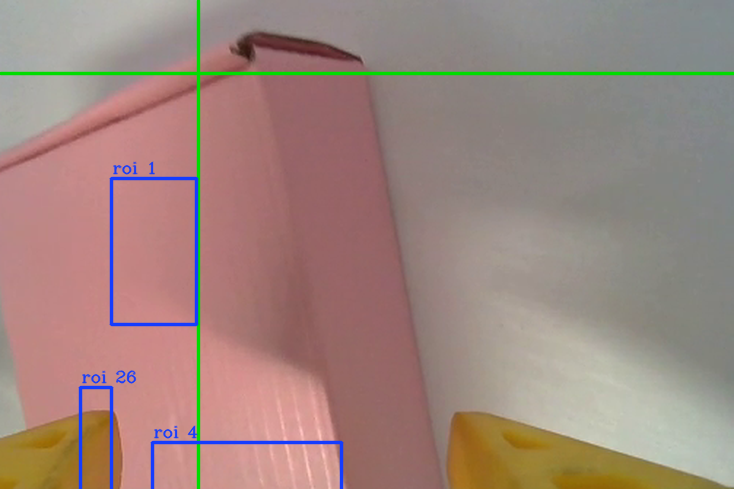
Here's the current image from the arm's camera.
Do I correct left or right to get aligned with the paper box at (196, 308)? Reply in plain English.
Left, no doubt.

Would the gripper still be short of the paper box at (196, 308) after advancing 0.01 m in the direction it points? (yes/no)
Yes.

